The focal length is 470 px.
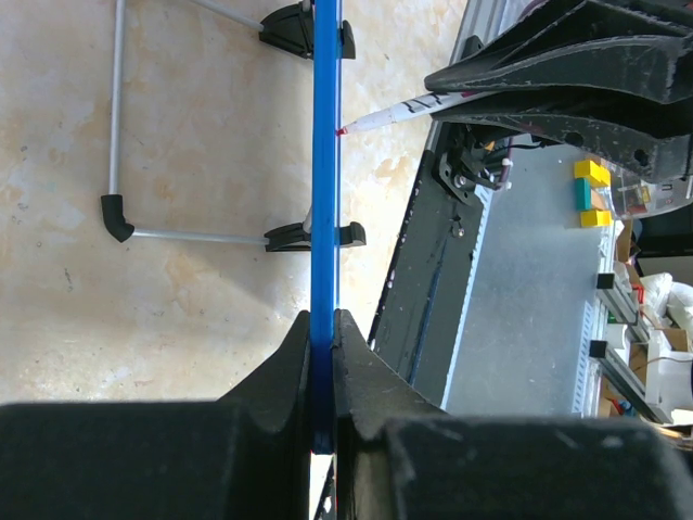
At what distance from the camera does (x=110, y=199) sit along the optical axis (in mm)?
243

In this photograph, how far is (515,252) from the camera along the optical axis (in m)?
0.609

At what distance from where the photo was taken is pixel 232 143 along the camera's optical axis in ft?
1.009

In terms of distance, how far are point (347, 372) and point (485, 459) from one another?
6.2cm

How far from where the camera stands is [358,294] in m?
0.392

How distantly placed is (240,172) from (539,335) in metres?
0.506

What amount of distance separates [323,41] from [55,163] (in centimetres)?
17.7

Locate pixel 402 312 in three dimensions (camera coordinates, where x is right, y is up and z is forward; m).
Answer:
(0.051, -0.048, 0.431)

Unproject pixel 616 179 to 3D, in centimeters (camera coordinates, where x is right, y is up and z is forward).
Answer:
(48.9, 14.5, 86.8)

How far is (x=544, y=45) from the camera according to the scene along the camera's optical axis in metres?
0.229

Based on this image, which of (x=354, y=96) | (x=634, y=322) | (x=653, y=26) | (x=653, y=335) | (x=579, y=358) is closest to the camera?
(x=653, y=26)

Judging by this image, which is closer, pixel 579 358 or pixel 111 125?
pixel 111 125

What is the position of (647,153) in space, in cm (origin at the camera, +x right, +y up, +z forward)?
(12.0, 4.2, 19.1)

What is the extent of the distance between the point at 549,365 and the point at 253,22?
58.7 centimetres

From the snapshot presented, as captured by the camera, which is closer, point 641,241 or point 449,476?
point 449,476

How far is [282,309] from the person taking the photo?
332 mm

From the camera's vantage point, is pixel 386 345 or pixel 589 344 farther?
pixel 589 344

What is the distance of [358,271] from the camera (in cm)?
39.3

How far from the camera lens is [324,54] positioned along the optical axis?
122 millimetres

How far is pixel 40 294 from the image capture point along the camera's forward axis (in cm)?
22.1

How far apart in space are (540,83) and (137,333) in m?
0.240

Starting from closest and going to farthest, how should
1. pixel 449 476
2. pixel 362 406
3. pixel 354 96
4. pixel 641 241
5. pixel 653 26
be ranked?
pixel 449 476 < pixel 362 406 < pixel 653 26 < pixel 354 96 < pixel 641 241
